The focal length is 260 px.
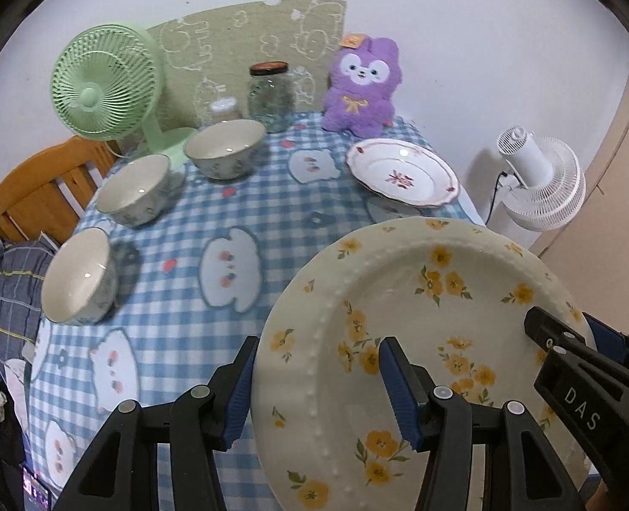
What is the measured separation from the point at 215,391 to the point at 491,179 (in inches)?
37.61

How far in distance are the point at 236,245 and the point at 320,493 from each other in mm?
282

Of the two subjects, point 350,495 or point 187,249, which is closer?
point 350,495

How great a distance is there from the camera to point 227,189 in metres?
0.375

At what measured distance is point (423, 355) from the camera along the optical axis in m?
0.124

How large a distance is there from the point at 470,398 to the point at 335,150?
0.413 metres

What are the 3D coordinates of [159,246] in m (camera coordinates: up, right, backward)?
(0.016, -0.210, -0.311)

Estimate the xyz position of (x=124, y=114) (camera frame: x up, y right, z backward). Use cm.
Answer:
(21.6, -28.3, -27.0)

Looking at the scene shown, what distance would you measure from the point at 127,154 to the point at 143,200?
360 mm

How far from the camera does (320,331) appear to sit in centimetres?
10.8

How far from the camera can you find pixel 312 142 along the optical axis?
0.449 meters

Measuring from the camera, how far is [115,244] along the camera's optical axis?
0.315 meters

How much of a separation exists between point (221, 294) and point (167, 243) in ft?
0.400

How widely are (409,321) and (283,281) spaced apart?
0.168 meters

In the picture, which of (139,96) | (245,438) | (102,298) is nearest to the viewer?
(245,438)

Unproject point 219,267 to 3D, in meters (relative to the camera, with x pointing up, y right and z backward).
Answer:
(-0.013, -0.110, -0.290)

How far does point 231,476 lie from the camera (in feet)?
0.522

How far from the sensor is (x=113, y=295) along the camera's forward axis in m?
0.233

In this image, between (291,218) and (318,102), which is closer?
(291,218)

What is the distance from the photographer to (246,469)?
0.165 meters

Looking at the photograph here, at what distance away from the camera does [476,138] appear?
0.594 m

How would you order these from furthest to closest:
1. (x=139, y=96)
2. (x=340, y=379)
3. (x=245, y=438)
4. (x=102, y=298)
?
(x=139, y=96) → (x=102, y=298) → (x=245, y=438) → (x=340, y=379)

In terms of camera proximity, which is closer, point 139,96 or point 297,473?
point 297,473
